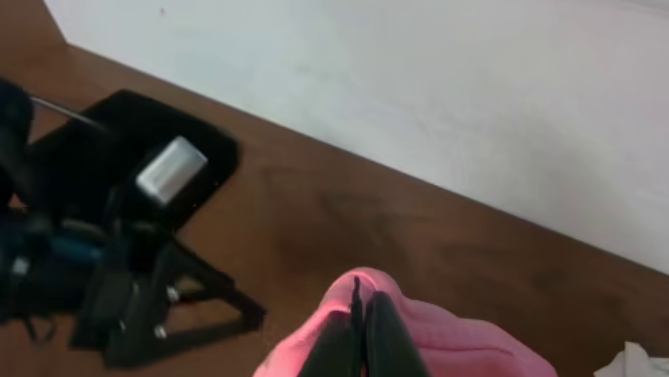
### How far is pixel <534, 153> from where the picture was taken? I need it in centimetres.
About 56.0 cm.

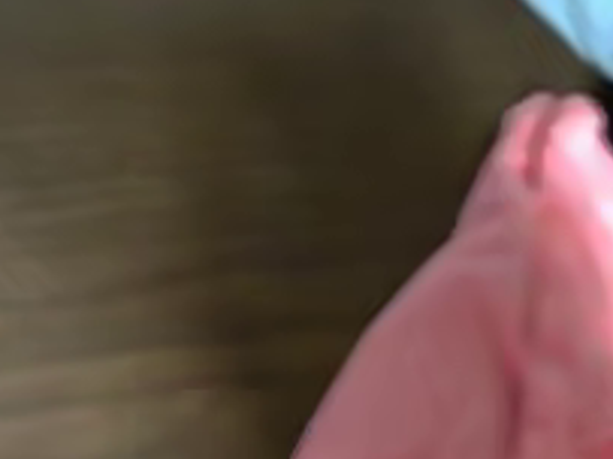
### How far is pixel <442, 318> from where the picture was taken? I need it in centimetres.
About 41.3 cm.

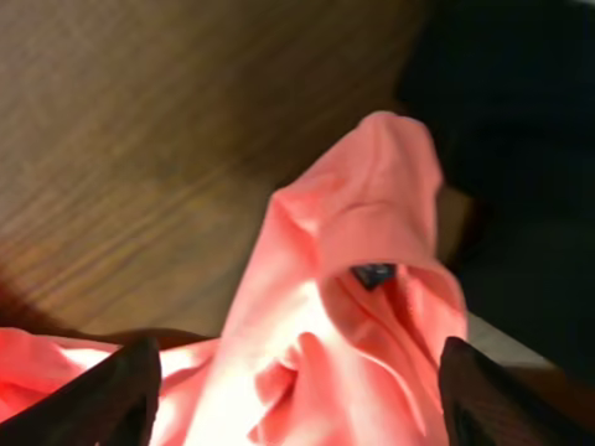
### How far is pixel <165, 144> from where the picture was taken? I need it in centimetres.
About 15.7 cm.

